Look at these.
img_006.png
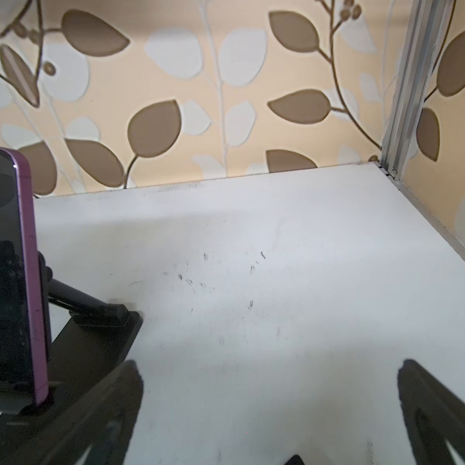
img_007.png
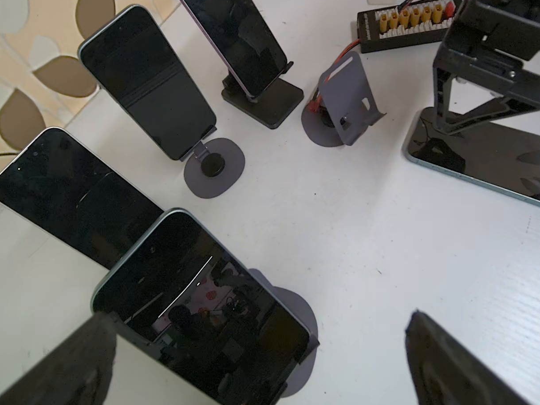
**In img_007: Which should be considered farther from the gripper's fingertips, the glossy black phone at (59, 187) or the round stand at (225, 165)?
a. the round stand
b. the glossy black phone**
a

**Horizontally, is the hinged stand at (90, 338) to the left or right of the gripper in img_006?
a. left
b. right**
a

